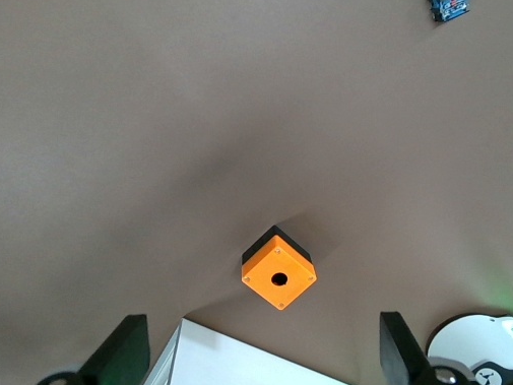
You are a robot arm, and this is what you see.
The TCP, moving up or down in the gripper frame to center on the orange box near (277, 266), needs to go 4 in down.
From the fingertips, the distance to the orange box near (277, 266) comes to 14 in.
